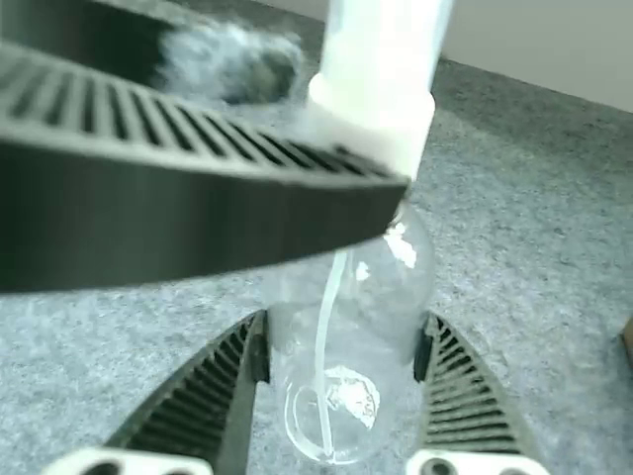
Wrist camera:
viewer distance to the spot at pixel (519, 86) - 41.9cm.
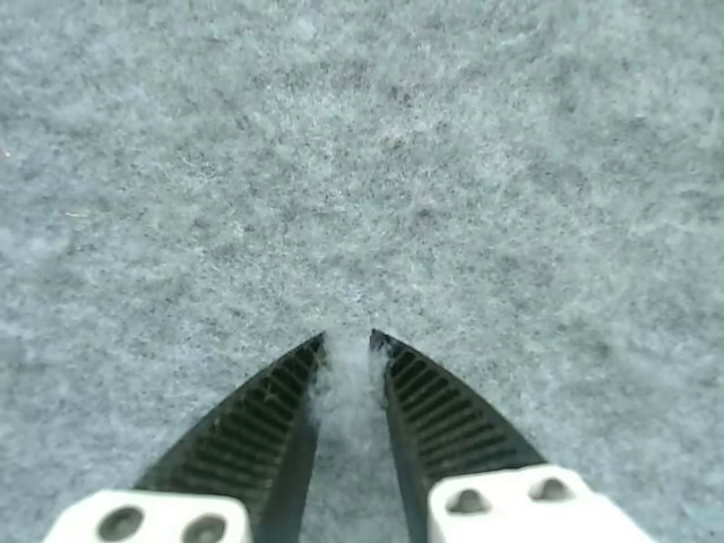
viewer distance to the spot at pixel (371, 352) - 13.3cm.
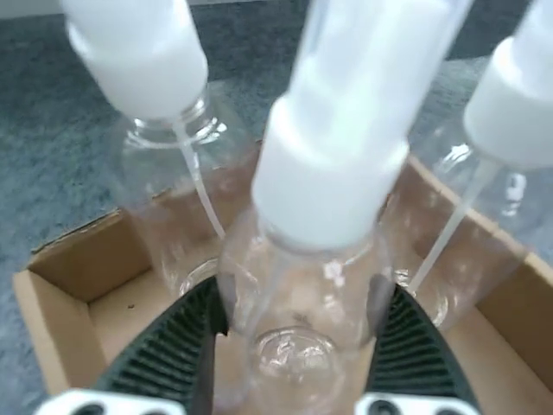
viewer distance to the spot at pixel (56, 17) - 29.3cm.
